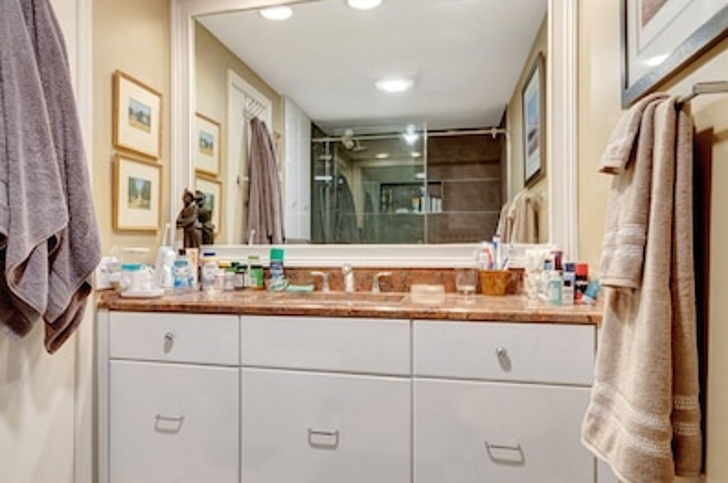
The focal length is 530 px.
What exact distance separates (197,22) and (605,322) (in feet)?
6.44

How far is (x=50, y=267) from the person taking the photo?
134 centimetres

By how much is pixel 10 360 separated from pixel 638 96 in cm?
179

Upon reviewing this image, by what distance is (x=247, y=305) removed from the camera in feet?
5.35

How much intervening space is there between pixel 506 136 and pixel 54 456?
191 cm

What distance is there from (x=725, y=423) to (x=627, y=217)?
0.40 meters

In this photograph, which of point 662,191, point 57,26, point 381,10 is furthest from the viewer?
point 381,10

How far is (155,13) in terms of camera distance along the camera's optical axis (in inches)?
82.4

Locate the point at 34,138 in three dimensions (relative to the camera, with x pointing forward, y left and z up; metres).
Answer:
(1.27, 0.85, 0.27)

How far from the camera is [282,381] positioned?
1620mm

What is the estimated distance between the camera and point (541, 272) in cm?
183

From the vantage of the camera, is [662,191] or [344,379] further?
[344,379]

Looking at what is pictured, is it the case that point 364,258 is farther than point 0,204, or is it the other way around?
point 364,258

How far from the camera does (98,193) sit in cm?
173

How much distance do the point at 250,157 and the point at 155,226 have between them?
0.50 meters

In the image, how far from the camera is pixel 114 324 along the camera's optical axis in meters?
1.71

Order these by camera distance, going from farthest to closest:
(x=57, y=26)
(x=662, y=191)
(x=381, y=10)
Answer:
(x=381, y=10), (x=57, y=26), (x=662, y=191)

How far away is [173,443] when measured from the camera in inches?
66.0

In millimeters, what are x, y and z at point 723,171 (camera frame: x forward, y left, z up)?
(1012, -630, 125)

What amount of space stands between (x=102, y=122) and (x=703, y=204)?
1724 millimetres

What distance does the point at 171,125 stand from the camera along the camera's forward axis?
2.17 m

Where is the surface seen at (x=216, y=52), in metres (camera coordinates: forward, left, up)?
(2.24, 0.66, 0.83)

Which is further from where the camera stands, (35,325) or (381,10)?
(381,10)
